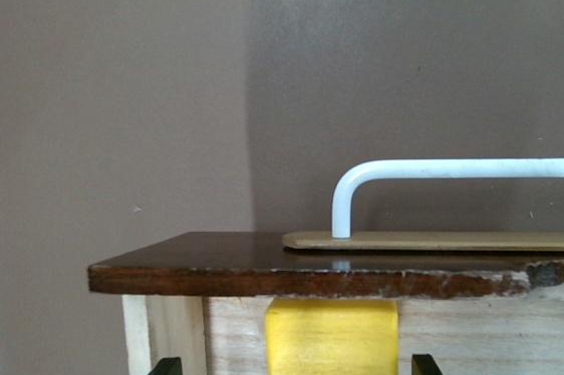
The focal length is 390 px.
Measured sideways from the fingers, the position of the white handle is 93 millimetres right.
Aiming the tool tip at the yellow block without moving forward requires 14 millimetres right and 13 millimetres up.
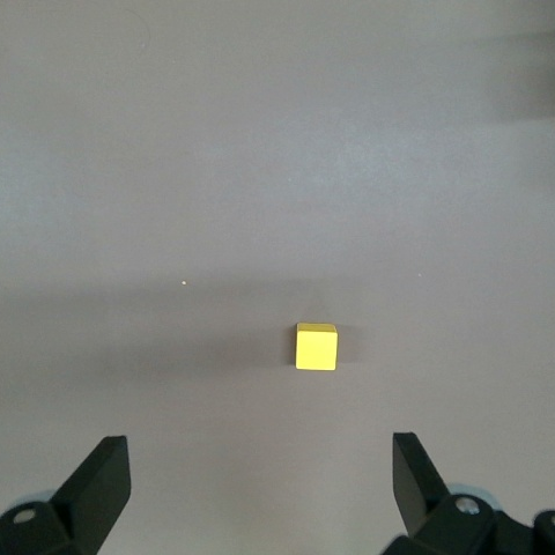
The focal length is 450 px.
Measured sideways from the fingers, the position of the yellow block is 47 millimetres right.
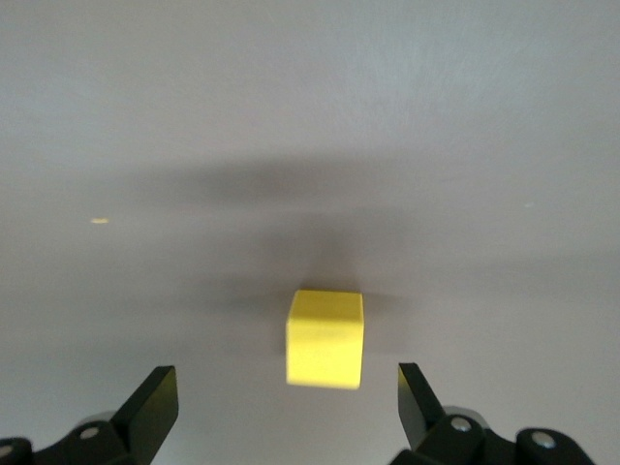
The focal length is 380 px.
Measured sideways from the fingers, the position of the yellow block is 20 millimetres right.
